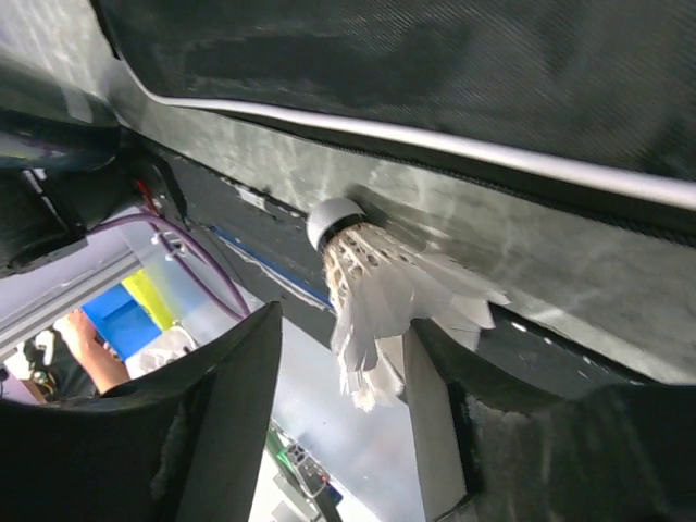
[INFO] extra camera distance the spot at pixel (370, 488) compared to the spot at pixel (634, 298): 0.363 meters
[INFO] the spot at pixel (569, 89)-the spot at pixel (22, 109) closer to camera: The spot at pixel (569, 89)
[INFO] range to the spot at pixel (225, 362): 0.091 meters
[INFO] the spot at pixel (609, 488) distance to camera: 0.032 meters
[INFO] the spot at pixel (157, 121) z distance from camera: 0.309 meters
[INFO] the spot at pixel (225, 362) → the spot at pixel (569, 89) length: 0.081 meters
